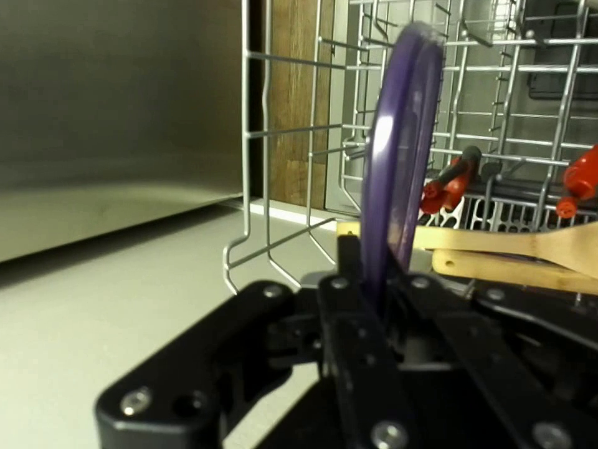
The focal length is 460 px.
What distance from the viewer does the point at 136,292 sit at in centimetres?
66.8

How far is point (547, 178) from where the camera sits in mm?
379

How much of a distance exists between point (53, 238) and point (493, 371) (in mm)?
767

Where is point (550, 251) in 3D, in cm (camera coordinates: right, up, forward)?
(20.0, -2.2, 37.4)

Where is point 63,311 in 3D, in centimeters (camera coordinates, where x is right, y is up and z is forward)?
(-32.0, -11.8, 60.6)

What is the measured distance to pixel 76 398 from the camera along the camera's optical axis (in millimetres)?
453

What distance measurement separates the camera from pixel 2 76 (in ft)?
2.00

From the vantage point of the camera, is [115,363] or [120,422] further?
[115,363]

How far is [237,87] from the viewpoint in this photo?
1.01 m

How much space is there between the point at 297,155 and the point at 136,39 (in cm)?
44.7

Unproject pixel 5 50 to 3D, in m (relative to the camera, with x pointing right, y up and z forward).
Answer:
(-0.399, 0.236, 0.605)

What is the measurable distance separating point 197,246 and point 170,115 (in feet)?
0.84

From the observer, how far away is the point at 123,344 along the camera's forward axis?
546 mm

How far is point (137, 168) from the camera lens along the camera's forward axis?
2.719 ft

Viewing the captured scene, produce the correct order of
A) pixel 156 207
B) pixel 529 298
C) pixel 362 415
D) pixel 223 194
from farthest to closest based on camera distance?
pixel 223 194 → pixel 156 207 → pixel 529 298 → pixel 362 415

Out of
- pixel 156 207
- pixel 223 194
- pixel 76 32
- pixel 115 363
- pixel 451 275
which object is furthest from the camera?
pixel 223 194

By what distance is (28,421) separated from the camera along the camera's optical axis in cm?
42.1

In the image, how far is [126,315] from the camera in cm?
60.7

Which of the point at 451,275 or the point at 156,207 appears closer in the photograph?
the point at 451,275

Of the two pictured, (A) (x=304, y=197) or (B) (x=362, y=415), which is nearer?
(B) (x=362, y=415)

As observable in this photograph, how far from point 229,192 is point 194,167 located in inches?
5.29

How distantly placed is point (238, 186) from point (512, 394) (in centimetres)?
103.1

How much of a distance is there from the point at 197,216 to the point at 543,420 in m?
0.98
